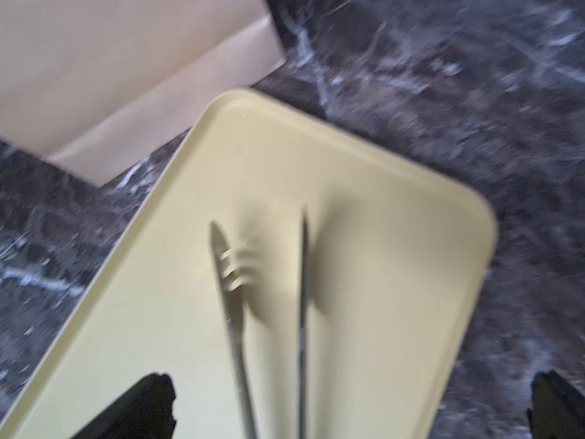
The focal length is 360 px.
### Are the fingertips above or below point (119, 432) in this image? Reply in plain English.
In the image, the fingertips are above point (119, 432).

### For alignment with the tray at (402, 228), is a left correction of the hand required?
Nope.

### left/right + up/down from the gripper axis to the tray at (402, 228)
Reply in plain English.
The sideways and vertical offset from the gripper's axis to the tray at (402, 228) is 0.04 meters right and 0.07 meters down.

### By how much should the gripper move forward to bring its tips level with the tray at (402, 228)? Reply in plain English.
Ignoring sideways offset, the tray at (402, 228) is ahead of the fingertips along the gripper's axis by 0.18 meters.

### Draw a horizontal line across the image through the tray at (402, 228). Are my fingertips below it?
Yep.

